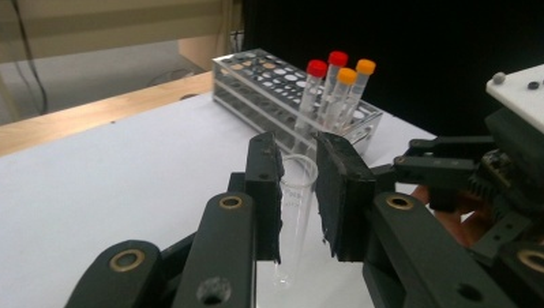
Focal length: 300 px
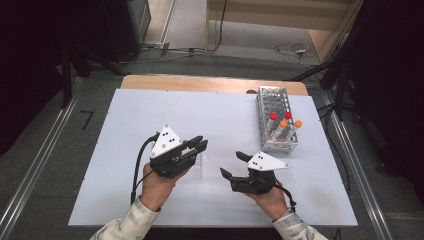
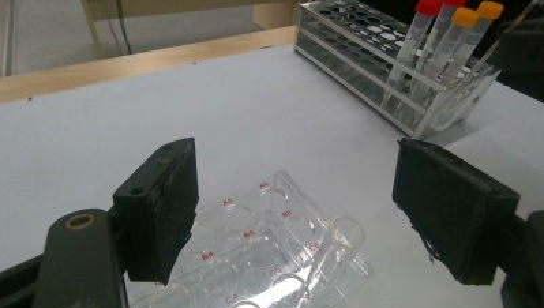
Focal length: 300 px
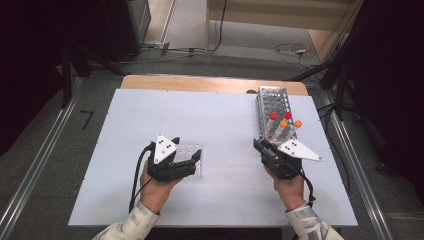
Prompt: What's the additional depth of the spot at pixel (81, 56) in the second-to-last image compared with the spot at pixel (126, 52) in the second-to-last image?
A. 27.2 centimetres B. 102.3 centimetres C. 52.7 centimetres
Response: A.

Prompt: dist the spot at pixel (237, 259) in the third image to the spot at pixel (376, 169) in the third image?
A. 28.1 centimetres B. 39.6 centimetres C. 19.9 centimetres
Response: C.

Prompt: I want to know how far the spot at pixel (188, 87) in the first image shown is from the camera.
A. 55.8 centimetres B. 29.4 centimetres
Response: A.

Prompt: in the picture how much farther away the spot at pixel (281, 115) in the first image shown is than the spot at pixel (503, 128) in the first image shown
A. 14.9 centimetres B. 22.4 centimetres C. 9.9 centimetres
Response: B.

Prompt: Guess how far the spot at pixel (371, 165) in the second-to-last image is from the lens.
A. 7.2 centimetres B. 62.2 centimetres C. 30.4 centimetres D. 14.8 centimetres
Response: C.

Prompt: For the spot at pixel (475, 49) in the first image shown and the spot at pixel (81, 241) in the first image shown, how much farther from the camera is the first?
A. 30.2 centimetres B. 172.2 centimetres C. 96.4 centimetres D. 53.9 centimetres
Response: D.

